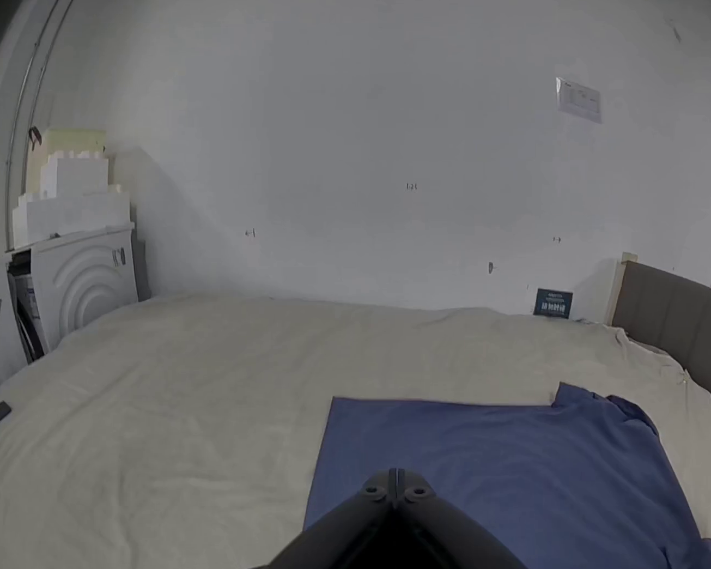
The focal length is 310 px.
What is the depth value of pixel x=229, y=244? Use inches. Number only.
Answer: 50.8
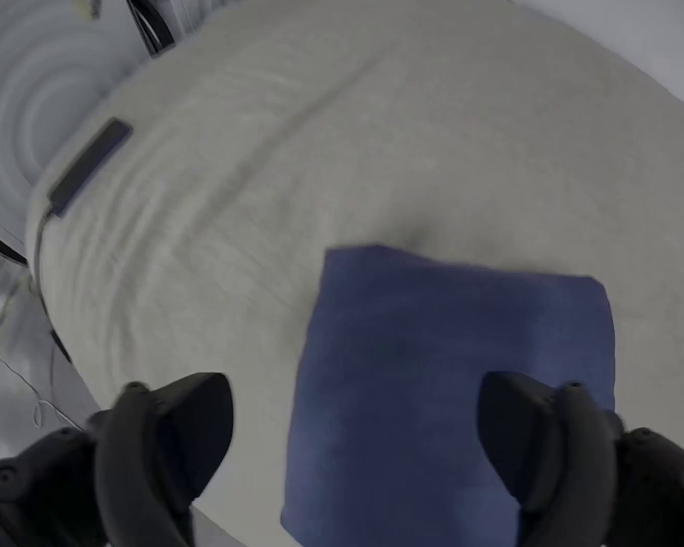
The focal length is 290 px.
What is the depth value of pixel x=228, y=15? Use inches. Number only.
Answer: 17.8
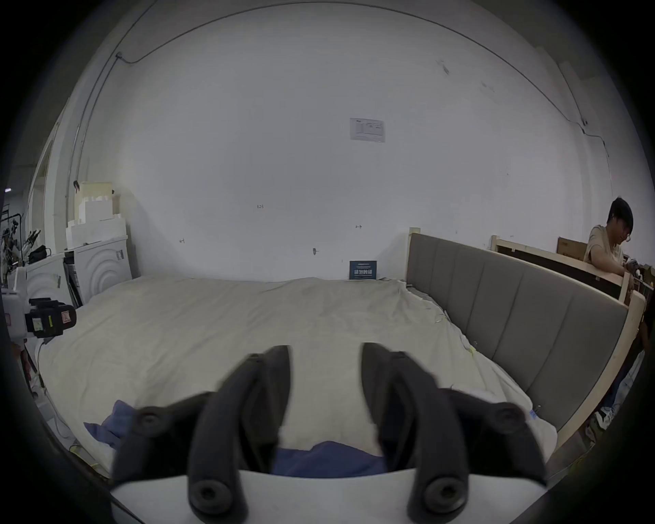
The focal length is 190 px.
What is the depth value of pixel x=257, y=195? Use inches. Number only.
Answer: 44.1
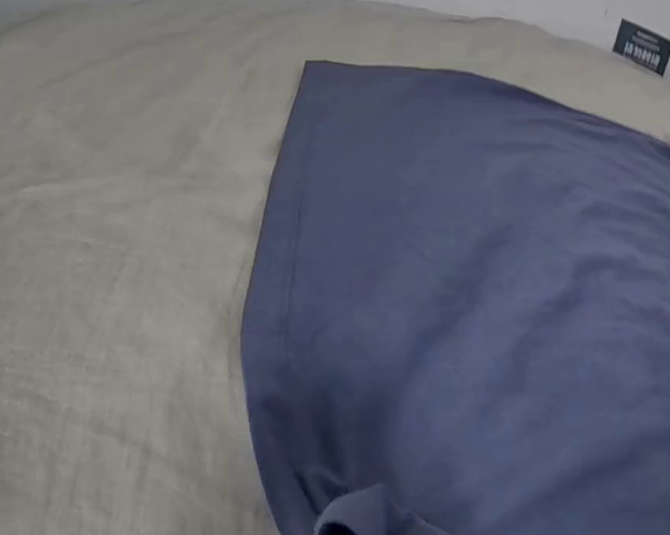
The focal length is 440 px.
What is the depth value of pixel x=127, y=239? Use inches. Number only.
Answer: 8.9
